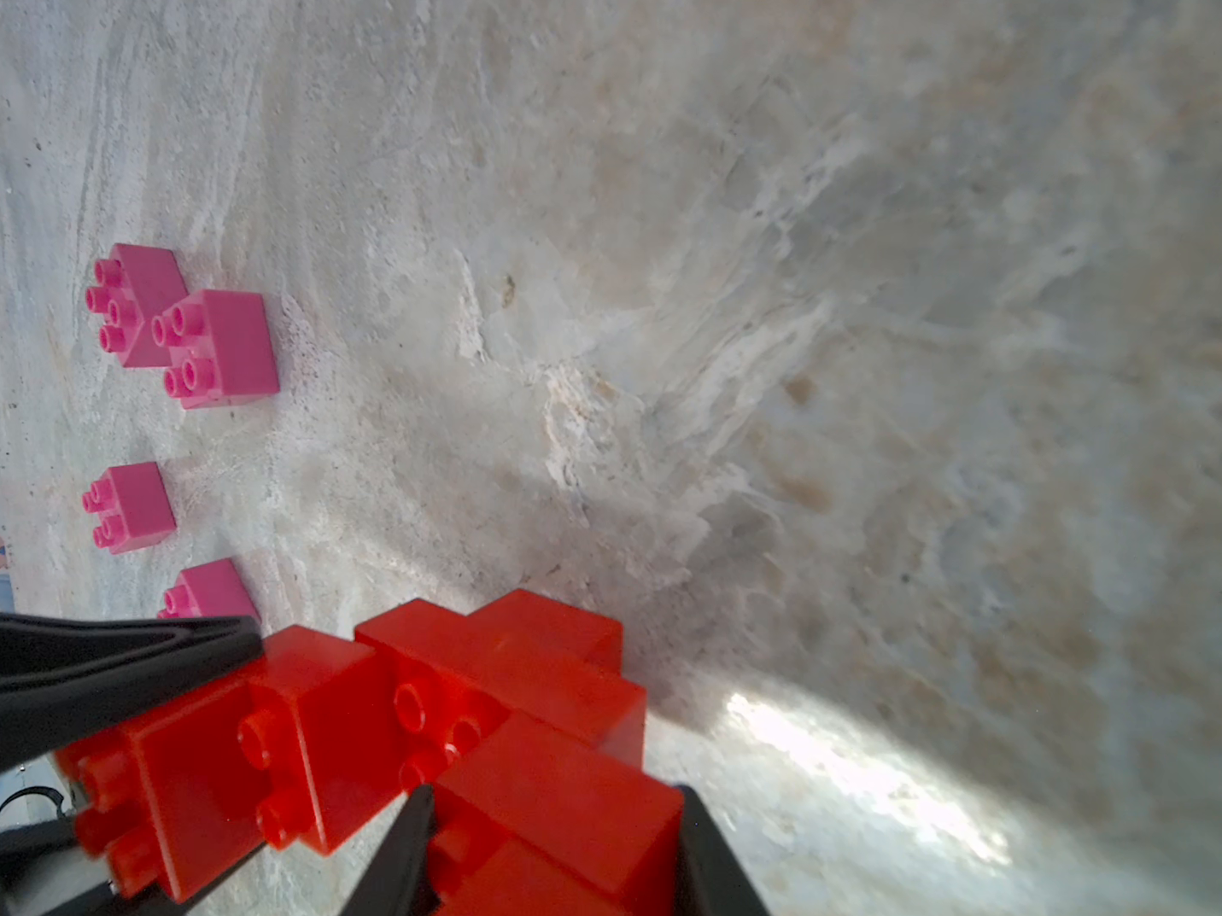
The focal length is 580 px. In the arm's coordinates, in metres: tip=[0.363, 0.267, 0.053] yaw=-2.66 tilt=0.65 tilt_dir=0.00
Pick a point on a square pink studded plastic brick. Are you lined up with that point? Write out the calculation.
Square pink studded plastic brick: at (213, 329)
Spot straight below the gripper: (674, 707)
Gap right in the picture ≈ -0.152 m
Gap up in the picture ≈ 0.079 m
Picture right, in the arm's axes = (cos(yaw), sin(yaw)) = (cos(-2.66), sin(-2.66)) = (-0.886, -0.463)
Picture up, in the arm's axes = (-sin(yaw), cos(yaw)) = (0.463, -0.886)
Move = gap right × picture right + gap up × picture up = -0.152 × (-0.886, -0.463) + 0.079 × (0.463, -0.886) = (0.171, 0.000) m
Target = tip + move = (0.363, 0.267) + (0.171, 0.000) = (0.534, 0.267) m
Distance to move = √(0.171² + 0.000²) = 0.171 m
Lined up (within 0.02 m)? 0.171 ≥ 0.02, so no
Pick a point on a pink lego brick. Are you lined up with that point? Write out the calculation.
Pink lego brick: at (128, 500)
Spot straight below the gripper: (674, 707)
Gap right in the picture ≈ -0.257 m
Gap up in the picture ≈ 0.015 m
Picture right, in the arm's axes = (cos(yaw), sin(yaw)) = (cos(-2.66), sin(-2.66)) = (-0.886, -0.463)
Picture up, in the arm's axes = (-sin(yaw), cos(yaw)) = (0.463, -0.886)
Move = gap right × picture right + gap up × picture up = -0.257 × (-0.886, -0.463) + 0.015 × (0.463, -0.886) = (0.235, 0.106) m
Target = tip + move = (0.363, 0.267) + (0.235, 0.106) = (0.598, 0.373) m
Distance to move = √(0.235² + 0.106²) = 0.258 m
Lined up (within 0.02 m)? 0.258 ≥ 0.02, so no
